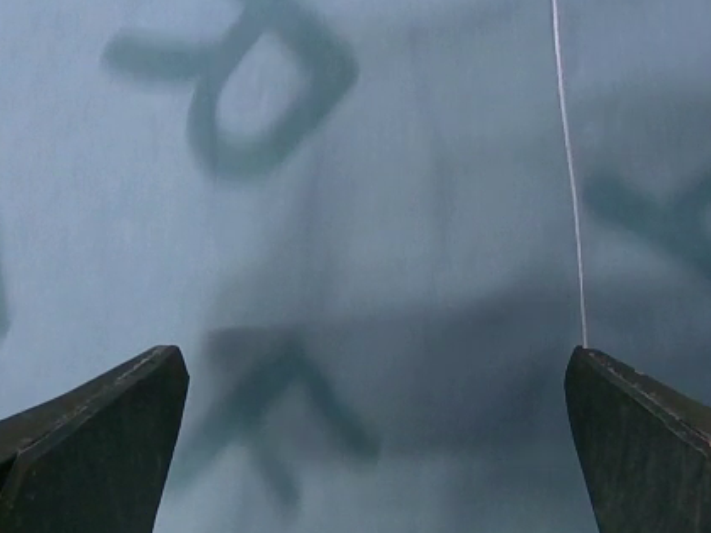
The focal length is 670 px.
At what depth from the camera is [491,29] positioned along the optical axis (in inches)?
5.90

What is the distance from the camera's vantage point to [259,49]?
16.0 centimetres

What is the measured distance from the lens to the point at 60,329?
17.5 centimetres

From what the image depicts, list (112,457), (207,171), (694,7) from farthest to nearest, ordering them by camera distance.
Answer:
(207,171)
(694,7)
(112,457)

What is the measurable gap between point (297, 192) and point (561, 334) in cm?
7.0

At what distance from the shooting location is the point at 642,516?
10.5 cm

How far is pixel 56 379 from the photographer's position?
0.580 ft

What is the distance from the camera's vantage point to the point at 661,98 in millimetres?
145

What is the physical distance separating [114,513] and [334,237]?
77 millimetres

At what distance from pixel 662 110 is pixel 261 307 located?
0.338ft

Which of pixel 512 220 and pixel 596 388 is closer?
pixel 596 388

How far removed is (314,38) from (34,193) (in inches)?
3.25

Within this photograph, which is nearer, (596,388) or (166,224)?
(596,388)

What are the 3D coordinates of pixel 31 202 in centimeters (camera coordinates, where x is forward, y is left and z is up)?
(17.4, 8.4, 1.7)

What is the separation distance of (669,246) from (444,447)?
0.229 ft

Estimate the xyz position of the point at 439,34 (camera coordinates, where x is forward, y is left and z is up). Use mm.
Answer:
(152, -19, 53)

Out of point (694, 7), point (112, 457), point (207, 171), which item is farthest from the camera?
point (207, 171)

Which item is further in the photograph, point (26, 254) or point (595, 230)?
point (26, 254)

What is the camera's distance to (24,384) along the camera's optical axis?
179 mm

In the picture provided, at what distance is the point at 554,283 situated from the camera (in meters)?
0.152

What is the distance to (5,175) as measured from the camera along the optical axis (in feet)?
0.572

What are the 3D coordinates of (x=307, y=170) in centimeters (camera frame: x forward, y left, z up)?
(16.0, 1.1, 2.3)

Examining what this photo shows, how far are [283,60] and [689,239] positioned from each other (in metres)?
0.102
